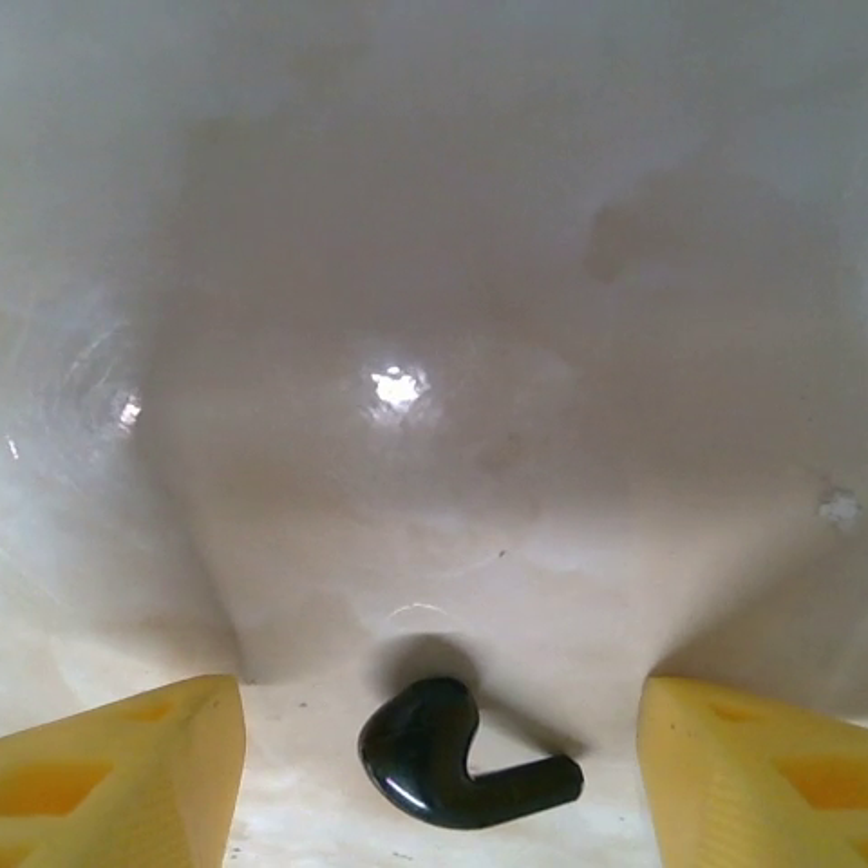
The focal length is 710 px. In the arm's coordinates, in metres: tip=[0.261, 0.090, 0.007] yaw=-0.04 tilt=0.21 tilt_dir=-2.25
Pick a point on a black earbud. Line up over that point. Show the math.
Black earbud: pixel (425, 751)
Spot straight below the gripper: (442, 710)
Gap right in the picture: about -0.001 m
Gap up in the picture: about 0.003 m
Picture right, in the arm's axes = (cos(yaw), sin(yaw)) = (cos(-0.04), sin(-0.04)) = (0.999, -0.040)
Picture up, in the arm's axes = (-sin(yaw), cos(yaw)) = (0.040, 0.999)
Move = gap right * picture right + gap up * picture up = -0.001 * (0.999, -0.040) + 0.003 * (0.040, 0.999) = (-0.001, 0.003) m
Goal = tip + move = (0.261, 0.090) + (-0.001, 0.003) = (0.260, 0.093) m
Distance to move = sqrt((-0.001)^2 + 0.003^2) = 0.003 m
Lined up to begin with (within 0.02 m)? 0.003 < 0.02, so yes
